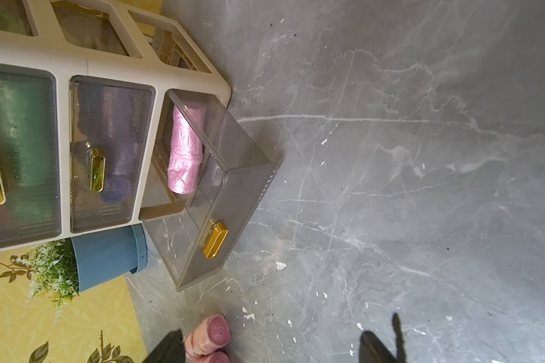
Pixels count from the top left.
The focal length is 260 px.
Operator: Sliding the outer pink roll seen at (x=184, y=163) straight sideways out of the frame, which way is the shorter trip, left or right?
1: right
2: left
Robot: 2
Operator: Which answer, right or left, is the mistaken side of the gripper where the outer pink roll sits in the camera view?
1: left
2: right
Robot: 2
